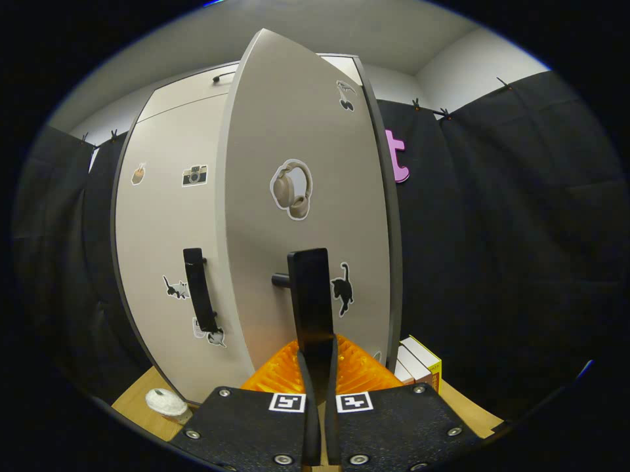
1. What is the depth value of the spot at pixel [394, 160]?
Around 32.0 inches
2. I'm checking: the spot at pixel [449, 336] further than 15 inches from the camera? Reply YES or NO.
YES
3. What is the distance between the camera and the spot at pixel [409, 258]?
Around 31.6 inches
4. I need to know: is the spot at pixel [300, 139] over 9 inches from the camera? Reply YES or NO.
NO
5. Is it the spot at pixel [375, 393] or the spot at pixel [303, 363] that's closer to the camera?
The spot at pixel [375, 393]
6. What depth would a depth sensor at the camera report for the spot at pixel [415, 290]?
Around 31.5 inches
